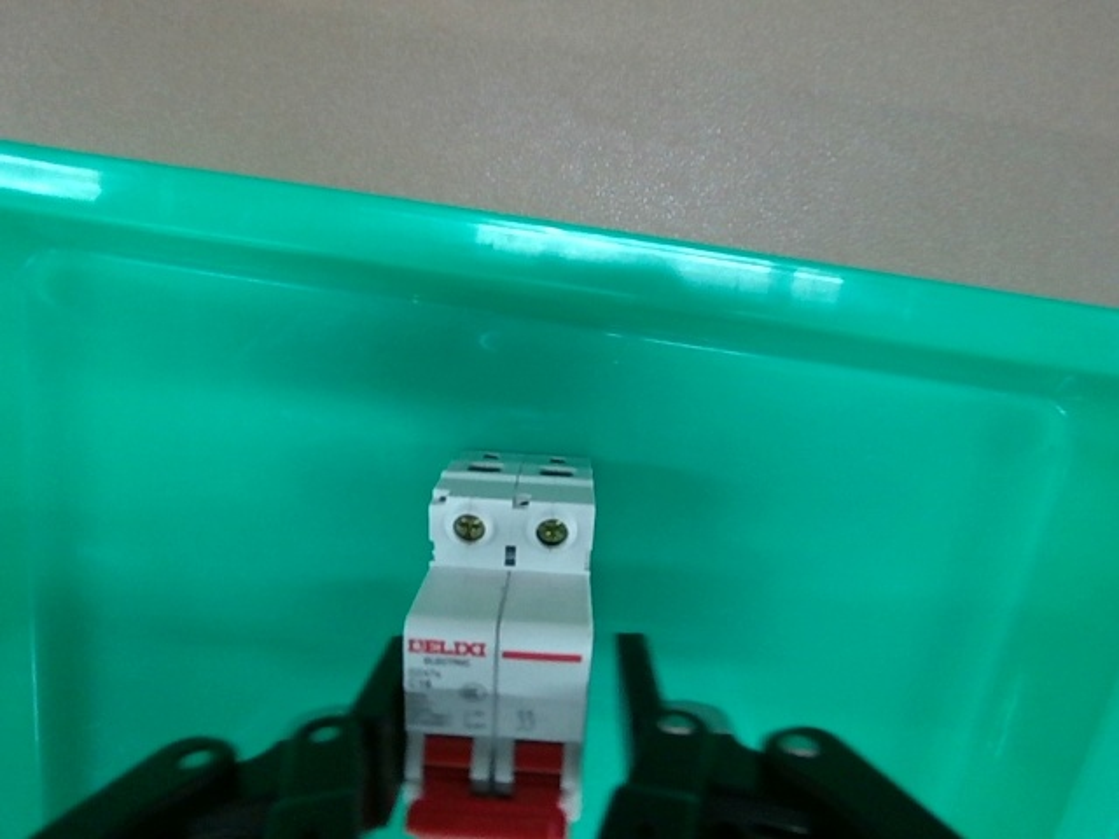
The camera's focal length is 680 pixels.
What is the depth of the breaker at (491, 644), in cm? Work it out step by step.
Physical span ≈ 3.6 cm
Endpoints: (404, 644), (591, 646)
Span in the image = √((591 - 404)² + (646 - 644)²) = 187 px
Depth = focal length · physical span / span in the image = 680 · 3.6 / 187 = 13.1 cm
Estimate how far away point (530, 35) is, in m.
0.160
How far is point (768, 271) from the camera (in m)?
0.141
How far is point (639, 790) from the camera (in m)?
0.092
